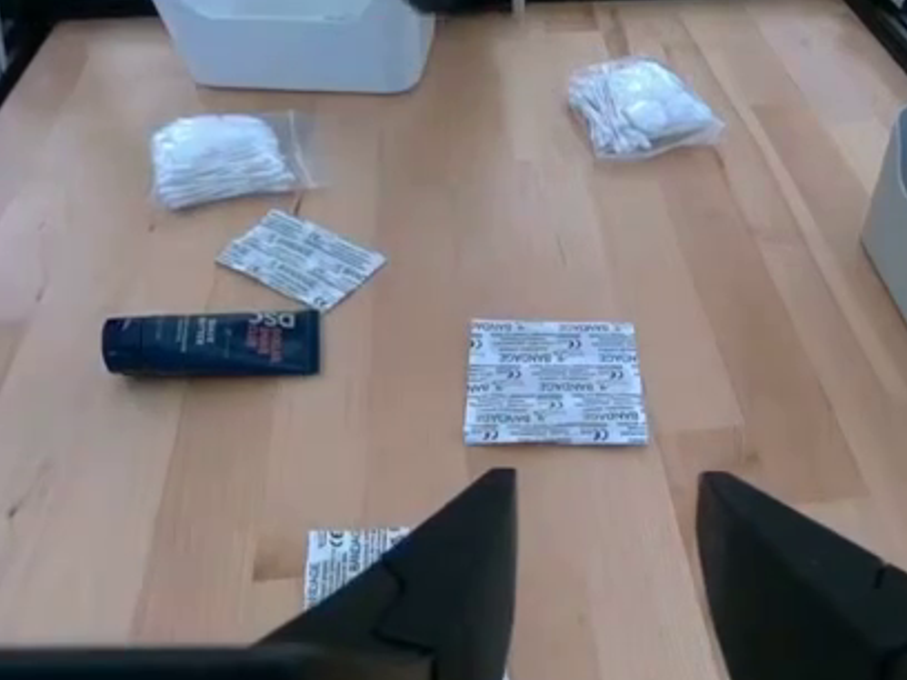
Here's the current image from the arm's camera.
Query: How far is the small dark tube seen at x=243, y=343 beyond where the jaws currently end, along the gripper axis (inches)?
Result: 10.2 in.
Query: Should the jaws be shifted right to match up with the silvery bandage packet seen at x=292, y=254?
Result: No.
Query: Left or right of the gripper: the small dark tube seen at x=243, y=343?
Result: Left.
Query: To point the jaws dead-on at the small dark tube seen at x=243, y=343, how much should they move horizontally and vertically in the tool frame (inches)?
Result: 6.6 in left; 2.2 in down.
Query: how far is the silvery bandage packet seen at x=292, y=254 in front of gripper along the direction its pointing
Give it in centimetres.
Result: 33.9 cm.
